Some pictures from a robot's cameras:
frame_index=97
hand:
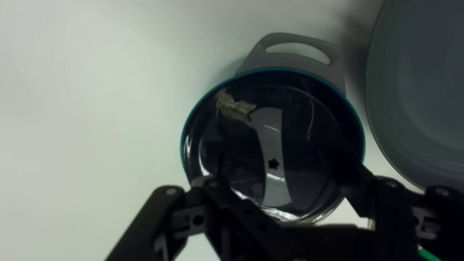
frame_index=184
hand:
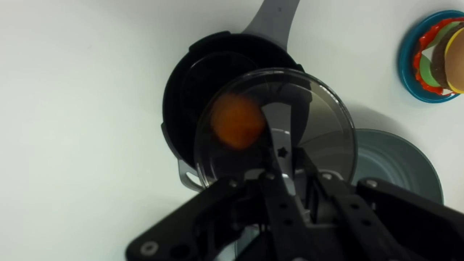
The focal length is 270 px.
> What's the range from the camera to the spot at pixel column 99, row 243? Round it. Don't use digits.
thirty centimetres
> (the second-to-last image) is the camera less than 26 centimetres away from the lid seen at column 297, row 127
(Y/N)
Y
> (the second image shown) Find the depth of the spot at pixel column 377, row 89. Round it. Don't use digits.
thirty-one centimetres
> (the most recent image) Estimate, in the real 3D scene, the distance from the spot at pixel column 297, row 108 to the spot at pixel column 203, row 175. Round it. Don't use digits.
eight centimetres
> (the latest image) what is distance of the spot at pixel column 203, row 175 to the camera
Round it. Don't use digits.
nineteen centimetres
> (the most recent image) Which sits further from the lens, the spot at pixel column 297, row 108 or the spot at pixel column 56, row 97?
the spot at pixel column 56, row 97
